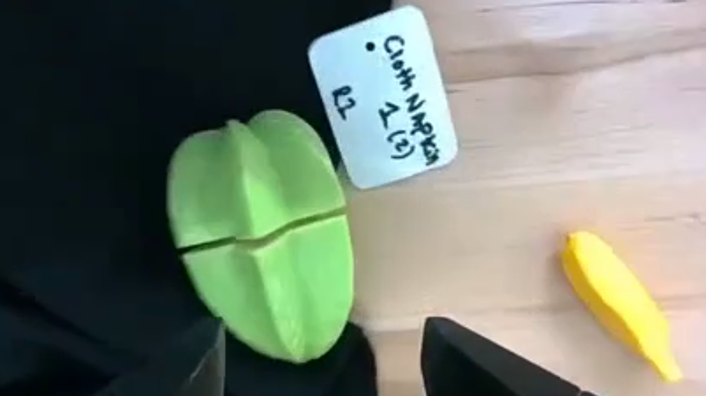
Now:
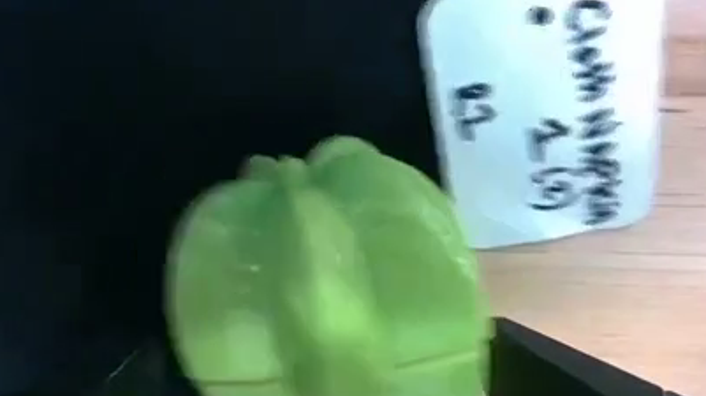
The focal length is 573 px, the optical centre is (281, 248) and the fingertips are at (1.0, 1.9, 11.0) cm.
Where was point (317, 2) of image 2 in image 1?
[252, 47]
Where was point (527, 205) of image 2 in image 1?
[388, 156]
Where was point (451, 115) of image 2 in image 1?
[334, 106]
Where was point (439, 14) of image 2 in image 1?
[318, 50]
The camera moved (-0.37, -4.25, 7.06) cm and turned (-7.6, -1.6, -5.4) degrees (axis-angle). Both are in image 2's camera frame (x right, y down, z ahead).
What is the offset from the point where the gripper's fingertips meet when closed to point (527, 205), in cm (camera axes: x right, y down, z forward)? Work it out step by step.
In image 1: (388, 156)
Lens distortion: small
Without the rotation = (388, 156) rotated by (7.6, 1.6, 5.4) degrees = (420, 87)
Shift in y = 87 − 205 = -118 px
Pixels from centre = 87 − 248 = -161 px
Depth = (focal length × move down − pixels from centre × move ahead) ÷ shift = (573 × (-4.25) − (-161) × 7.06) ÷ (-118) = (-2435.25 − (-1136.66)) ÷ (-118) = -1298.59 ÷ (-118) = 11.0 cm
Right of the camera = (x − centre x) × depth ÷ focal length = (527 − 281) × 11.0 ÷ 573 = 4.7 cm
Down from the camera = (y − centre y) × depth ÷ focal length = (205 − 248) × 11.0 ÷ 573 = -0.8 cm
Offset = (right, down, depth) − fingertips = (4.7, -0.8, 11.0) − (1.0, 1.9, 11.0) = (3.7, -2.7, 0.0) cm
Would closing now pinch that exact spot? no
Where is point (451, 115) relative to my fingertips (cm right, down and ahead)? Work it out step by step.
In image 1: (334, 106)
Lens distortion: small
Without the rotation = (334, 106) rotated by (7.6, 1.6, 5.4) degrees = (370, 28)
Shift in y = 28 − 115 = -87 px
Pixels from centre = 28 − 248 = -220 px
Depth = (focal length × move down − pixels from centre × move ahead) ÷ shift = (573 × (-4.25) − (-220) × 7.06) ÷ (-87) = (-2435.25 − (-1553.2)) ÷ (-87) = -882.05 ÷ (-87) = 10.1 cm
Right of the camera = (x − centre x) × depth ÷ focal length = (451 − 281) × 10.1 ÷ 573 = 3.0 cm
Down from the camera = (y − centre y) × depth ÷ focal length = (115 − 248) × 10.1 ÷ 573 = -2.3 cm
Offset = (right, down, depth) − fingertips = (3.0, -2.3, 10.1) − (1.0, 1.9, 11.0) = (2.0, -4.2, -0.9) cm
Would closing now pinch that exact spot? no
